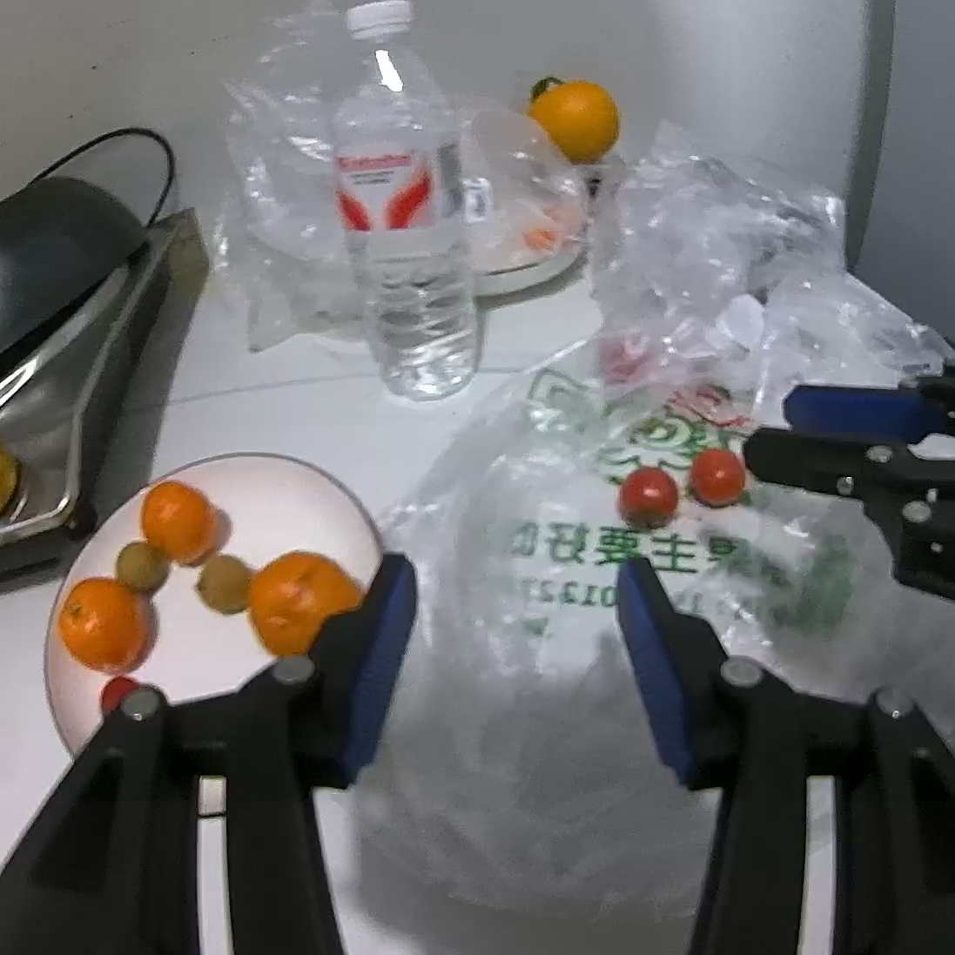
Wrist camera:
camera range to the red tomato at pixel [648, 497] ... 228 mm.
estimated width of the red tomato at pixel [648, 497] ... 27 mm.
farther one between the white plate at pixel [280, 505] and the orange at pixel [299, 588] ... The white plate.
